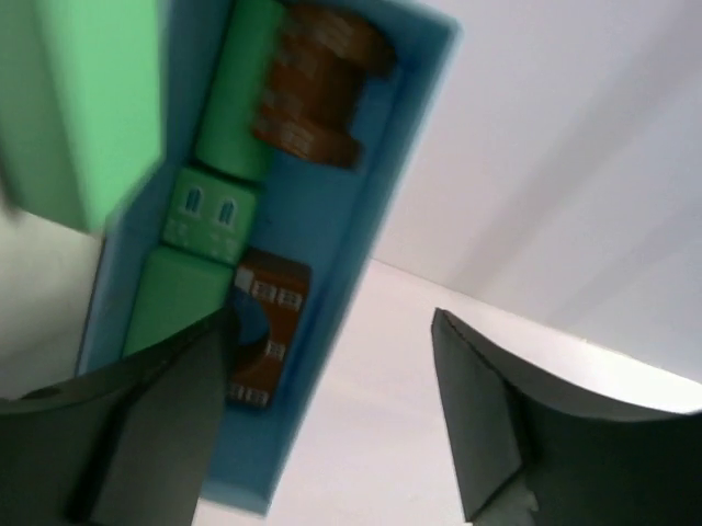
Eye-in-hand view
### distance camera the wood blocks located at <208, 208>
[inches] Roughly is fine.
6 in

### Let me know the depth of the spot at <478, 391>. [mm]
97 mm

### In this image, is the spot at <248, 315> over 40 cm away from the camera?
no

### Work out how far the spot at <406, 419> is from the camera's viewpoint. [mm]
611 mm

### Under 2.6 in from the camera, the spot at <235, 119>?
no

